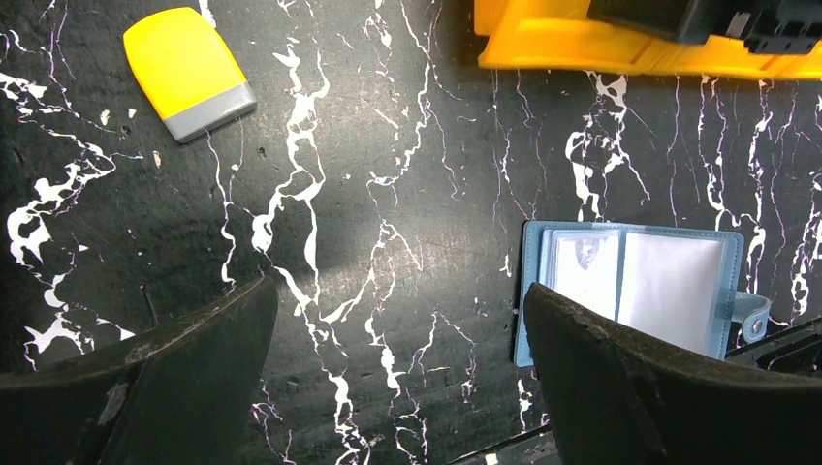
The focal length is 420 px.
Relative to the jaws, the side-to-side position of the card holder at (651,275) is 18.5 cm to the right.
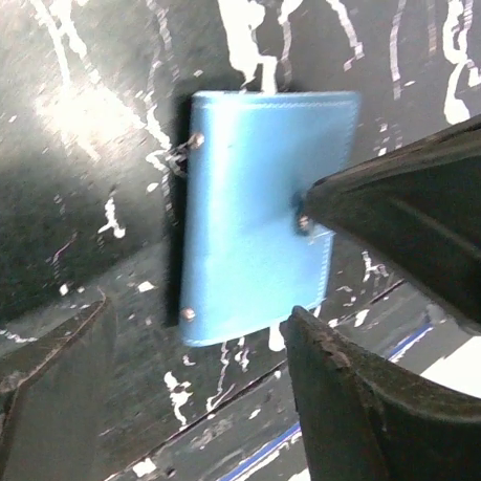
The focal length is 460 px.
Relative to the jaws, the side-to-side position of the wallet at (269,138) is 2.7 cm to the right.
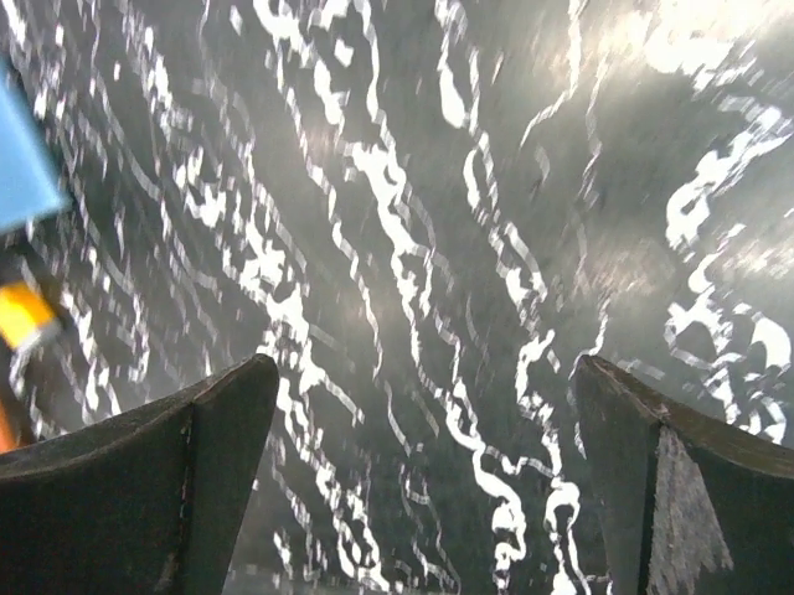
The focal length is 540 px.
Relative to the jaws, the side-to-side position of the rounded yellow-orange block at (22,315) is 34.1 cm to the left.
